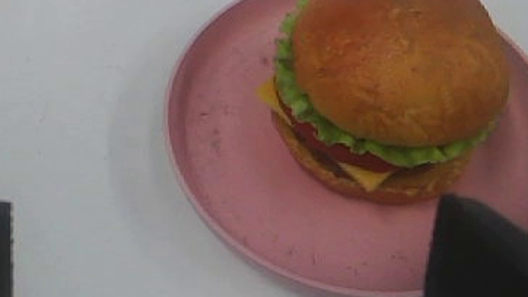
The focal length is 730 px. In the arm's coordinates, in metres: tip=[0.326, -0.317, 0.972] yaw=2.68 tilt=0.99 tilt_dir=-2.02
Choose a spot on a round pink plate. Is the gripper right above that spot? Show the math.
Round pink plate: pixel (222, 149)
Going straight down, the gripper lands: below the image
Gap right in the image ≈ 0.002 m
Gap up in the image ≈ 0.154 m
Image right, in the arm's axes = (cos(yaw), sin(yaw)) = (cos(2.68), sin(2.68)) = (-0.895, 0.445)
Image up, in the arm's axes = (-sin(yaw), cos(yaw)) = (-0.445, -0.895)
Move = gap right × image right + gap up × image up = 0.002 × (-0.895, 0.445) + 0.154 × (-0.445, -0.895) = (-0.070, -0.137) m
New position = tip + move = (0.326, -0.317) + (-0.070, -0.137) = (0.256, -0.454) m
Length of the move = √((-0.070)² + (-0.137)²) = 0.154 m
Lined up (within 0.02 m)? 0.154 ≥ 0.02, so no
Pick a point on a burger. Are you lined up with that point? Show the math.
Burger: pixel (391, 79)
Going straight down, the gripper lands: below the image
Gap right in the image ≈ 0.078 m
Gap up in the image ≈ 0.138 m
Image right, in the arm's axes = (cos(yaw), sin(yaw)) = (cos(2.68), sin(2.68)) = (-0.895, 0.445)
Image up, in the arm's axes = (-sin(yaw), cos(yaw)) = (-0.445, -0.895)
Move = gap right × image right + gap up × image up = 0.078 × (-0.895, 0.445) + 0.138 × (-0.445, -0.895) = (-0.131, -0.089) m
New position = tip + move = (0.326, -0.317) + (-0.131, -0.089) = (0.195, -0.406) m
Length of the move = √((-0.131)² + (-0.089)²) = 0.158 m
Lined up (within 0.02 m)? 0.158 ≥ 0.02, so no
